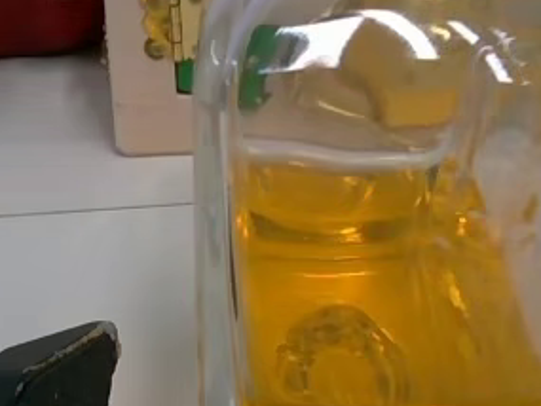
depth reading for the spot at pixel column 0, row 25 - 38.3 cm.
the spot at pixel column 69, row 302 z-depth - 22.5 cm.
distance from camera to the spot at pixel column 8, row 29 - 38.6 cm.
